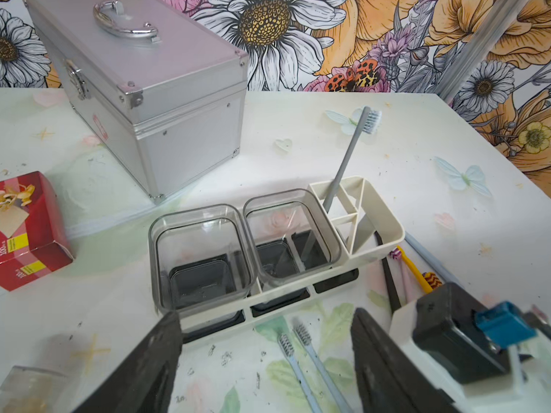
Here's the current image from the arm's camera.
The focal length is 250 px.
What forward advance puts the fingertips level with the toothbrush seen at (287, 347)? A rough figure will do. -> The toothbrush seen at (287, 347) is 10cm ahead.
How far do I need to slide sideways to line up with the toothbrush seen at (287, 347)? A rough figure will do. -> 2cm to the right or so.
